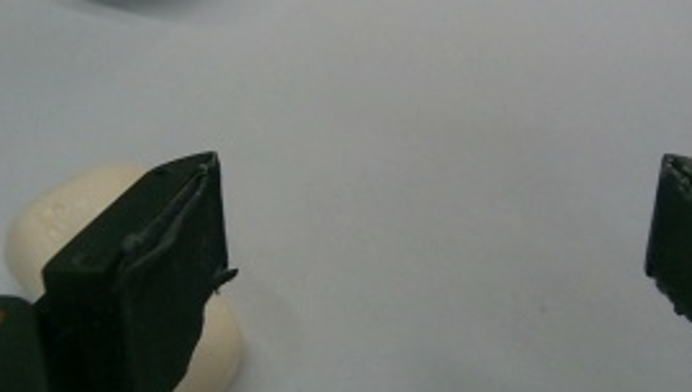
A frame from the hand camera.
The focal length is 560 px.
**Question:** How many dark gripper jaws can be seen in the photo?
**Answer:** Two jaws

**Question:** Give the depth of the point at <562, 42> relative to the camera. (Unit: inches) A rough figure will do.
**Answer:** 9 inches

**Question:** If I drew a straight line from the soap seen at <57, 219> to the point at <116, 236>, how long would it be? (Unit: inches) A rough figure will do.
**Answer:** 5 inches

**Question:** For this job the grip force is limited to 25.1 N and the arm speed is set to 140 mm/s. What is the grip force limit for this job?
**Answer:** The grip force limit is 25.1 N.

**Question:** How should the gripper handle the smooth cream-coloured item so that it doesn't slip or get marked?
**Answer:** Grip gently but securely

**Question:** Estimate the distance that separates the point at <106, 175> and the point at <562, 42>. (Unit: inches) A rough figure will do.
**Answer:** 7 inches

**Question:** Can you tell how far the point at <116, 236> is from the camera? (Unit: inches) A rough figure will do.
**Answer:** 3 inches

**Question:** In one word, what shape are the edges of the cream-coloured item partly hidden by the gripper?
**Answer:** Rounded

